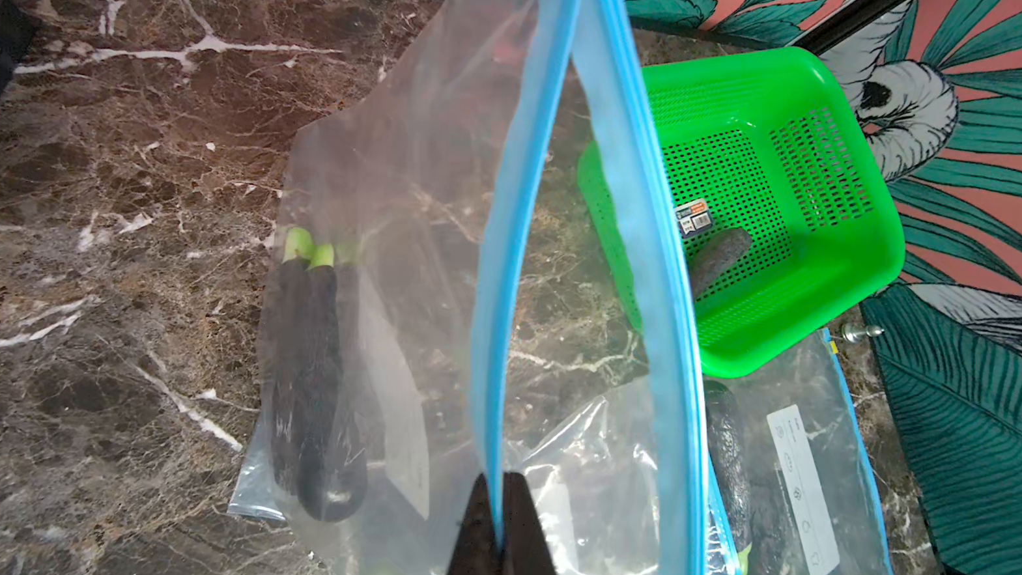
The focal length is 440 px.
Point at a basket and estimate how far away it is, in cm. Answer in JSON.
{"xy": [761, 137], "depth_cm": 58.5}
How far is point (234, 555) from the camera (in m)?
0.286
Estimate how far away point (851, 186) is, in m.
0.524
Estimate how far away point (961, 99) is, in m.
0.565
